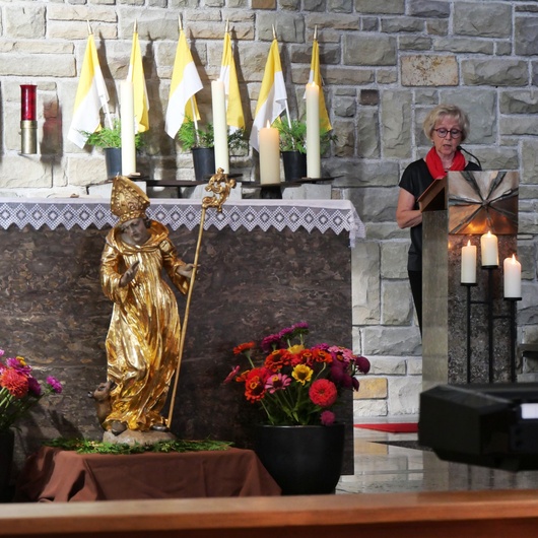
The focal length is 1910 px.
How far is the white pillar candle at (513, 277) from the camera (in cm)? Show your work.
Edge pixels: (513, 253), (513, 300)
True span ≈ 20.2 cm
Span in pixels = 300 - 253 = 47 px
Depth = focal length * true span / span in pixels = 1910 * 20.2 / 47 = 820.9 cm
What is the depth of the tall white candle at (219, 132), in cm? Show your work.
Edge pixels: (218, 79), (224, 171)
True span ≈ 39.0 cm
Span in pixels = sqrt((224 - 218)^2 + (171 - 79)^2) = 92 px
Depth = focal length * true span / span in pixels = 1910 * 39.0 / 92 = 809.7 cm
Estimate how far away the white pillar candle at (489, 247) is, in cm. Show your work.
Edge pixels: (488, 231), (490, 267)
True span ≈ 15.7 cm
Span in pixels = sqrt((490 - 488)^2 + (267 - 231)^2) = 36 px
Depth = focal length * true span / span in pixels = 1910 * 15.7 / 36 = 833.0 cm
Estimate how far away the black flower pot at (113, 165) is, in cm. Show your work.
Edge pixels: (108, 148), (112, 179)
True span ≈ 18.6 cm
Span in pixels = sqrt((112 - 108)^2 + (179 - 148)^2) = 31 px
Depth = focal length * true span / span in pixels = 1910 * 18.6 / 31 = 1146.0 cm
